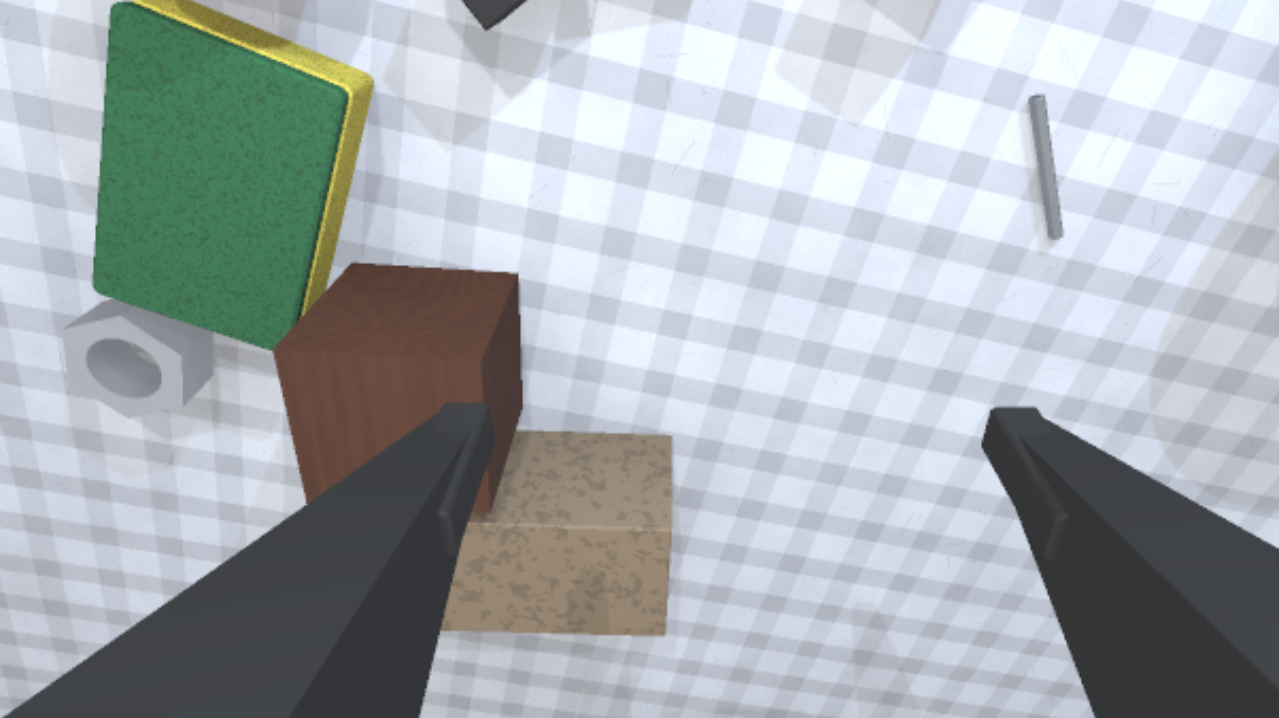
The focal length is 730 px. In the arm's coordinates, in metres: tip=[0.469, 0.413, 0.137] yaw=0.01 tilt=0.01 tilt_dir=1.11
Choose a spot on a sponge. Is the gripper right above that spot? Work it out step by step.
Sponge: at (222, 168)
Where the gripper would land: (704, 152)
Error right in the picture ≈ -0.143 m
Error up in the picture ≈ 0.002 m
Picture right, in the arm's axes = (cos(yaw), sin(yaw)) = (cos(0.01), sin(0.01)) = (1.000, 0.010)
Picture up, in the arm's axes = (-sin(yaw), cos(yaw)) = (-0.010, 1.000)
Move = error right × picture right + error up × picture up = -0.143 × (1.000, 0.010) + 0.002 × (-0.010, 1.000) = (-0.143, 0.001) m
Target = tip + move = (0.469, 0.413) + (-0.143, 0.001) = (0.326, 0.414) m
Distance to move = √((-0.143)² + 0.001²) = 0.143 m
Lined up (within 0.02 m)? 0.143 ≥ 0.02, so no
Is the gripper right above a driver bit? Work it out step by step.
Driver bit: at (1046, 166)
Where the gripper would land: (704, 152)
Error right in the picture ≈ 0.112 m
Error up in the picture ≈ -0.003 m
Picture right, in the arm's axes = (cos(yaw), sin(yaw)) = (cos(0.01), sin(0.01)) = (1.000, 0.010)
Picture up, in the arm's axes = (-sin(yaw), cos(yaw)) = (-0.010, 1.000)
Move = error right × picture right + error up × picture up = 0.112 × (1.000, 0.010) + (-0.003) × (-0.010, 1.000) = (0.112, -0.002) m
Target = tip + move = (0.469, 0.413) + (0.112, -0.002) = (0.581, 0.411) m
Distance to move = √(0.112² + (-0.002)²) = 0.112 m
Lined up (within 0.02 m)? 0.112 ≥ 0.02, so no
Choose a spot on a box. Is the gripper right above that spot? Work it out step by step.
Box: at (570, 540)
Where the gripper would land: (704, 152)
Error right in the picture ≈ -0.046 m
Error up in the picture ≈ -0.122 m
Picture right, in the arm's axes = (cos(yaw), sin(yaw)) = (cos(0.01), sin(0.01)) = (1.000, 0.010)
Picture up, in the arm's axes = (-sin(yaw), cos(yaw)) = (-0.010, 1.000)
Move = error right × picture right + error up × picture up = -0.046 × (1.000, 0.010) + (-0.122) × (-0.010, 1.000) = (-0.045, -0.122) m
Target = tip + move = (0.469, 0.413) + (-0.045, -0.122) = (0.424, 0.291) m
Distance to move = √((-0.045)² + (-0.122)²) = 0.130 m
Lined up (within 0.02 m)? 0.130 ≥ 0.02, so no
